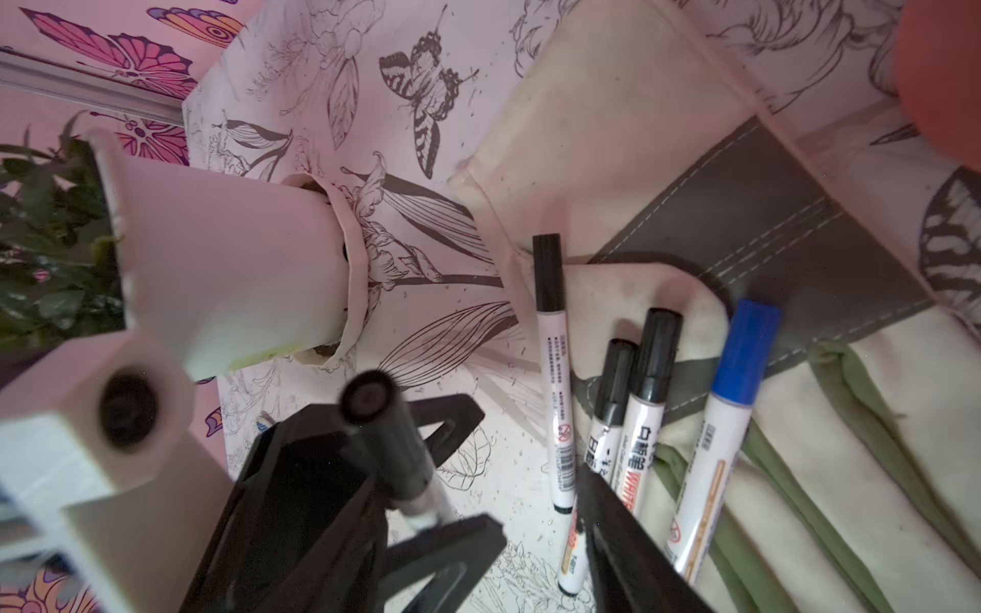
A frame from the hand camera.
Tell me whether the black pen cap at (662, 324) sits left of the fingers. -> Nope
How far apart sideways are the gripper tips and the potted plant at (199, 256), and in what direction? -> 15.7 cm to the left
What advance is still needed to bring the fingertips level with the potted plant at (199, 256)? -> Approximately 12.5 cm
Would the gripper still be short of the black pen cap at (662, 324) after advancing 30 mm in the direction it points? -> Yep
